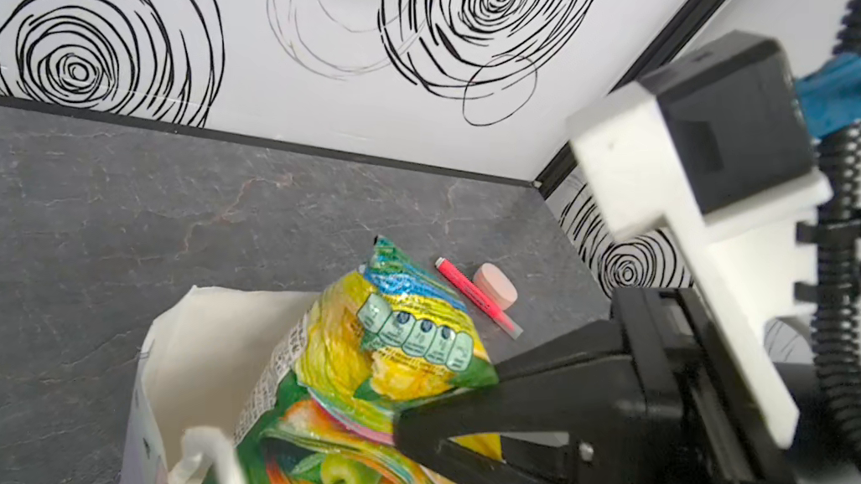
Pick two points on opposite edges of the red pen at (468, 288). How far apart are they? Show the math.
Actual size ≈ 13.5 cm
Edges: (437, 260), (520, 335)
Size in the image = sqrt((520 - 437)^2 + (335 - 260)^2) = 112 px
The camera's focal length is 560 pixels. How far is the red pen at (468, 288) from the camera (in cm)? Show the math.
Distance from the camera = focal length * actual size / size in the image = 560 * 13.5 / 112 = 67.5 cm
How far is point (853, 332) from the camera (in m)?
0.15
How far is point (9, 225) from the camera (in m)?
0.47
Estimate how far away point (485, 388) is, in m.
0.19
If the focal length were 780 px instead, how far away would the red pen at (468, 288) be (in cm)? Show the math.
Distance from the camera = focal length * actual size / size in the image = 780 * 13.5 / 112 = 94.0 cm
